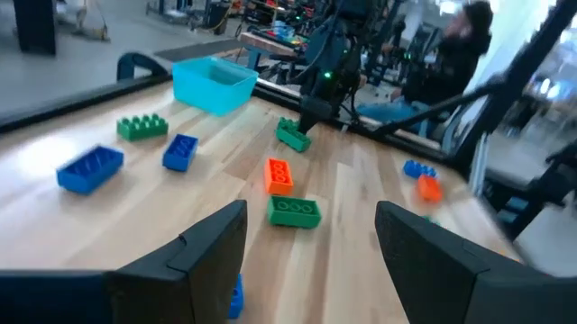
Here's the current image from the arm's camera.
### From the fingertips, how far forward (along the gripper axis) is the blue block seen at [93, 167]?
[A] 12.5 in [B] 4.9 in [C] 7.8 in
[C] 7.8 in

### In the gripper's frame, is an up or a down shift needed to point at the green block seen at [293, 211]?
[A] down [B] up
[A] down

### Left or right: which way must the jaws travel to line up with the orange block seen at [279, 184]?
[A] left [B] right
[A] left

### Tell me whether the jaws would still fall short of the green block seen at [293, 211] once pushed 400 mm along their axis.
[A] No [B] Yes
[A] No

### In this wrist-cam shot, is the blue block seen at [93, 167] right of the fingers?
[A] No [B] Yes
[A] No

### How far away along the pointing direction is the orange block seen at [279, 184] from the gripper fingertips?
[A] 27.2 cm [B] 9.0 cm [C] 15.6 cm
[A] 27.2 cm

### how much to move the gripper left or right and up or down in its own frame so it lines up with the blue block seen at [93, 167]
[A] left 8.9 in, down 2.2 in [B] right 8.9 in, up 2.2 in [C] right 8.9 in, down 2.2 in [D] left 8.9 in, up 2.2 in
[A] left 8.9 in, down 2.2 in

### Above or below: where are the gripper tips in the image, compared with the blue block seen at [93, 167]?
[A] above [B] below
[B] below

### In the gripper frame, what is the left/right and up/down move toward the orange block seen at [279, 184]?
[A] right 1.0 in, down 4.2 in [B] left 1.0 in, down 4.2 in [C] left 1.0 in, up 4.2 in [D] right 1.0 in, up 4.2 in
[B] left 1.0 in, down 4.2 in

